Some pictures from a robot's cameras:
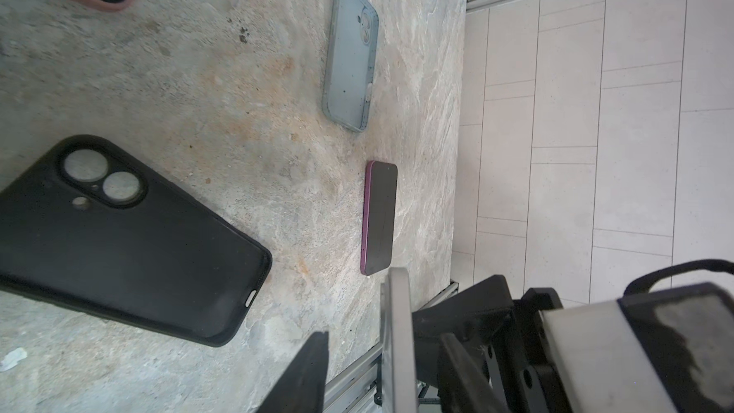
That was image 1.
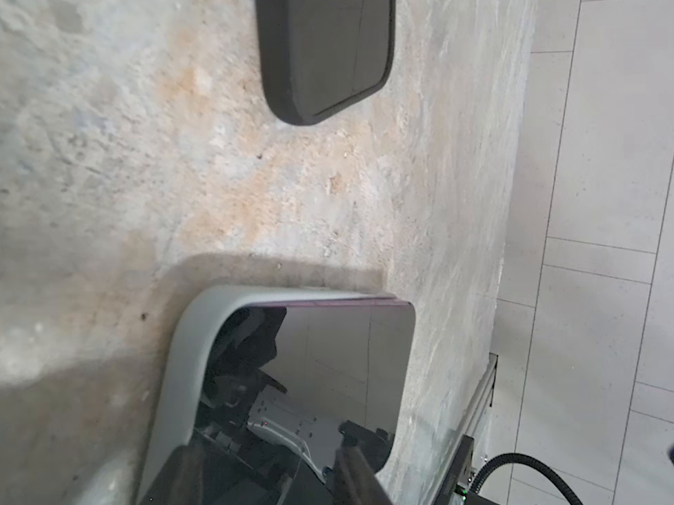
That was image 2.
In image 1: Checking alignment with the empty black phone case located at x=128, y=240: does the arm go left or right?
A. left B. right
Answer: A.
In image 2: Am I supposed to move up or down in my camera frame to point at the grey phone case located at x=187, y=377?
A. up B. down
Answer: A.
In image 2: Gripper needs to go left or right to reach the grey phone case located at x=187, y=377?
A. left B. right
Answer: A.
